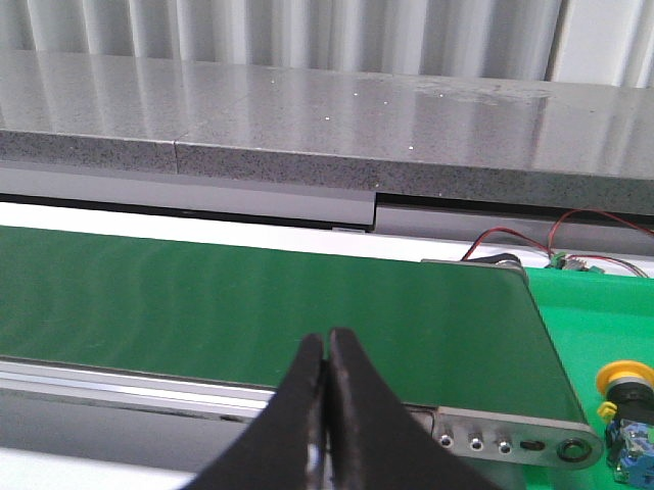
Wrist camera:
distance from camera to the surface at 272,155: 54 centimetres
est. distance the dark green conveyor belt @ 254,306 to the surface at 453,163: 29 centimetres
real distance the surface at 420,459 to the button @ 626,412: 30 centimetres
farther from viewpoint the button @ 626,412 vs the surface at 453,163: The surface at 453,163
